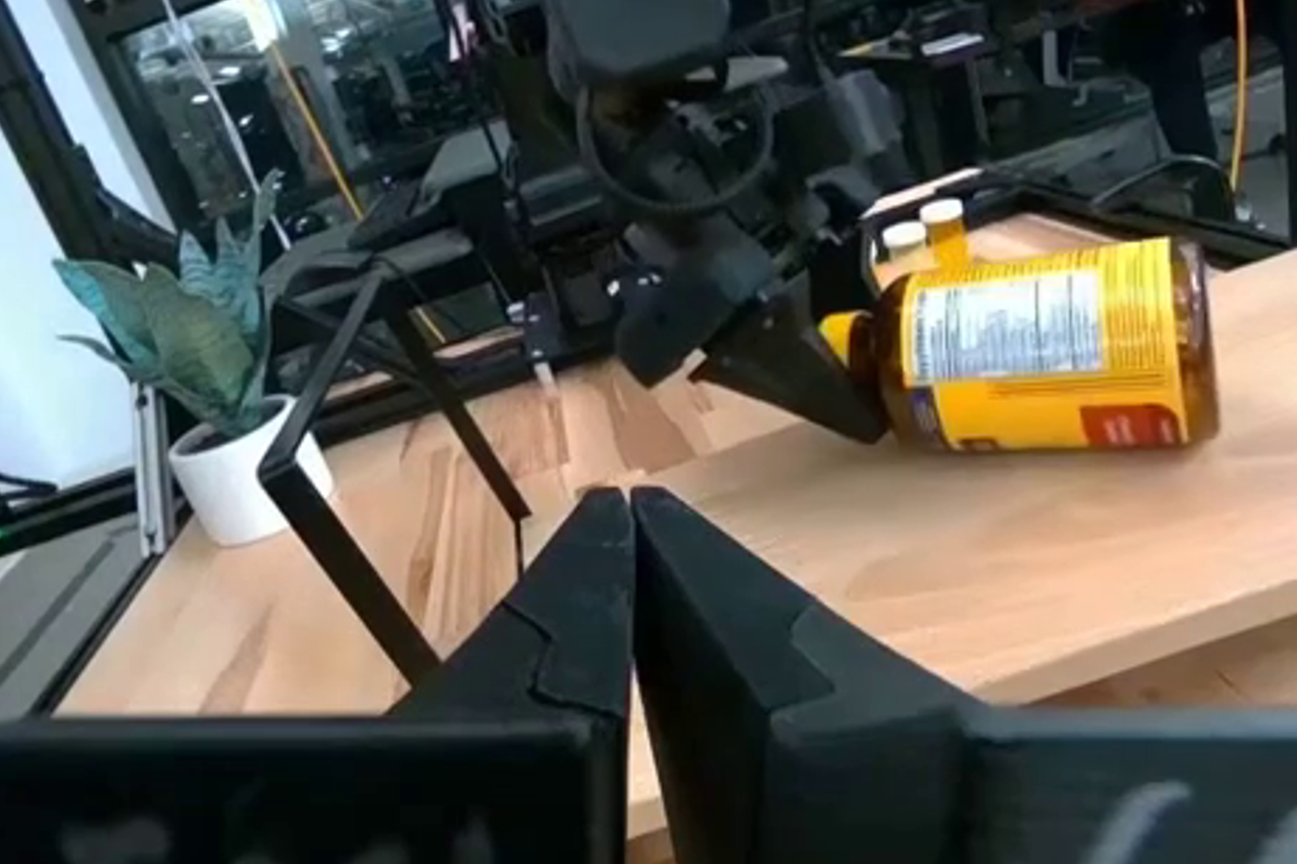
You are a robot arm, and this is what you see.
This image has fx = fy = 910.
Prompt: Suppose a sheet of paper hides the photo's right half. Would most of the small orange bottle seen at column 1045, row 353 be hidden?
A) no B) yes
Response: B

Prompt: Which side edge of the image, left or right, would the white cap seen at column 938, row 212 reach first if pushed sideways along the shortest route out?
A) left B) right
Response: B

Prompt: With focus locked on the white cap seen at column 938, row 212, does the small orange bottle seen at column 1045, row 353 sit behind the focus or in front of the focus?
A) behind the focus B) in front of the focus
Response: B

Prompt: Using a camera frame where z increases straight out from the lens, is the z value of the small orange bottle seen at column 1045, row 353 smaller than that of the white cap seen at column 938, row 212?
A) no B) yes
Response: B

